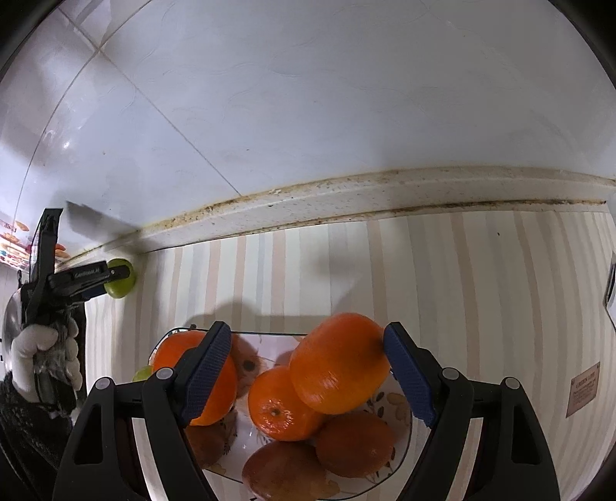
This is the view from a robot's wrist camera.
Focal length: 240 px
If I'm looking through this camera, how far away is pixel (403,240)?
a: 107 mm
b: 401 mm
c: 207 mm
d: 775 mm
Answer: c
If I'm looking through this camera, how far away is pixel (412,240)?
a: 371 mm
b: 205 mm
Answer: b
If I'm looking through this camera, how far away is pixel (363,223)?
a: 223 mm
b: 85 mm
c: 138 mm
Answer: a
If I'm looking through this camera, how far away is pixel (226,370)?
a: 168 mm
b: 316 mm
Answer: a
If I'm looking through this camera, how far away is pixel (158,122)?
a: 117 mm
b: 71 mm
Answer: a
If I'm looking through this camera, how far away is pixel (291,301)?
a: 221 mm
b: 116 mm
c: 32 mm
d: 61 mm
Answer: a
